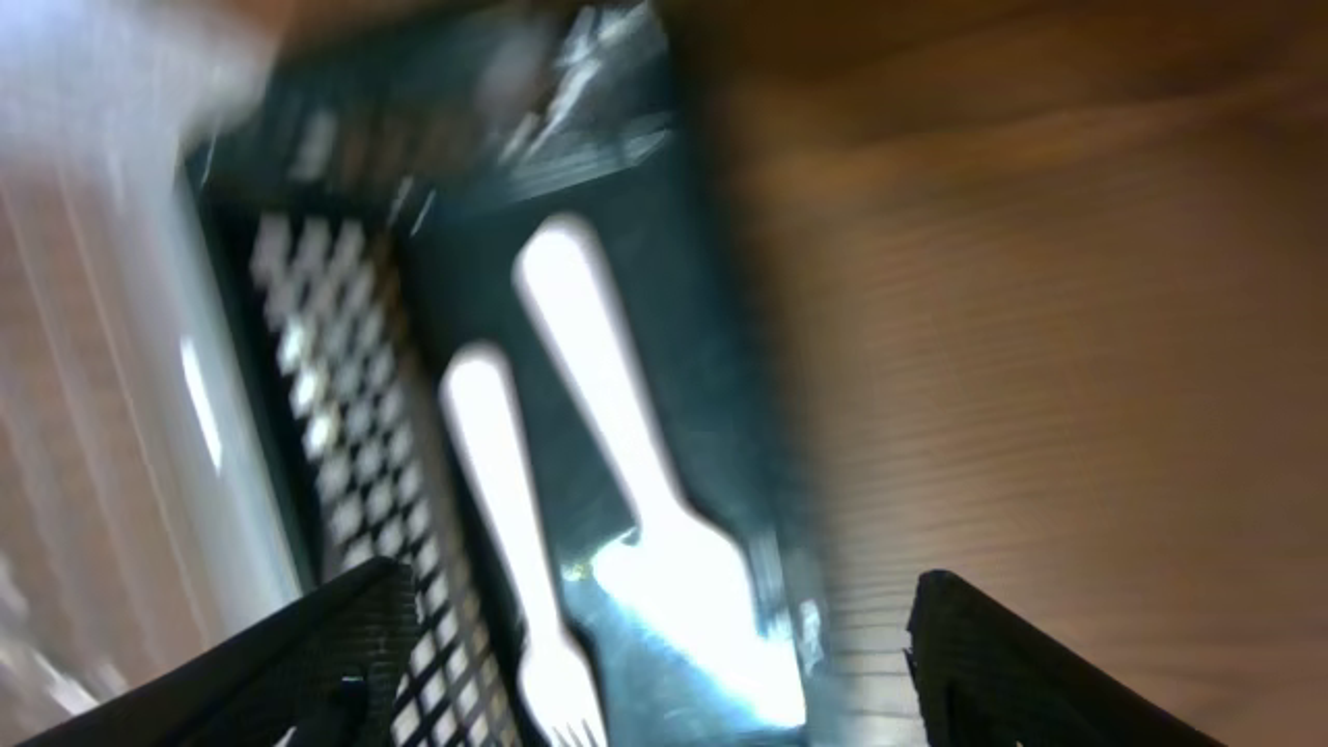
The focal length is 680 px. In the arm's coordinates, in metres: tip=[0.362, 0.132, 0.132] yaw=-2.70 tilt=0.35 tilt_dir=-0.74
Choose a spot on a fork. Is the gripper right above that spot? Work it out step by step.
Fork: at (478, 393)
Spot straight below the gripper: (716, 429)
Offset right in the image: about -0.087 m
Offset up in the image: about 0.010 m
Image right, in the arm's axes = (cos(yaw), sin(yaw)) = (cos(-2.70), sin(-2.70)) = (-0.904, -0.427)
Image up, in the arm's axes = (-sin(yaw), cos(yaw)) = (0.427, -0.904)
Move = offset right * image right + offset up * image up = -0.087 * (-0.904, -0.427) + 0.010 * (0.427, -0.904) = (0.083, 0.028) m
New position = tip + move = (0.362, 0.132) + (0.083, 0.028) = (0.445, 0.160) m
Distance to move = sqrt(0.083^2 + 0.028^2) = 0.088 m
Lined up (within 0.02 m)? 0.088 >= 0.02, so no
